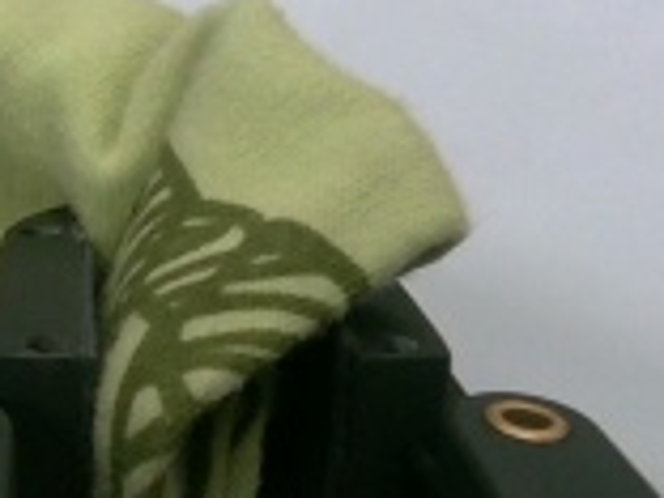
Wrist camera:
The range from the camera to pixel column 142, row 53 is 0.107 meters.
Measured in 3D, the distance from pixel column 244, row 393 to pixel column 355, row 257 is 0.017 meters.
From where the picture was taken, pixel column 95, row 100 is about 0.101 meters away.
The real-world distance between pixel column 168, row 172 and pixel column 53, row 483 is approximately 0.034 meters.
Pixel column 53, row 483 appears at a camera distance of 0.074 meters.
The distance from the camera to pixel column 168, row 172 is 0.093 meters.
From the lens, pixel column 244, row 393 is about 0.089 meters away.
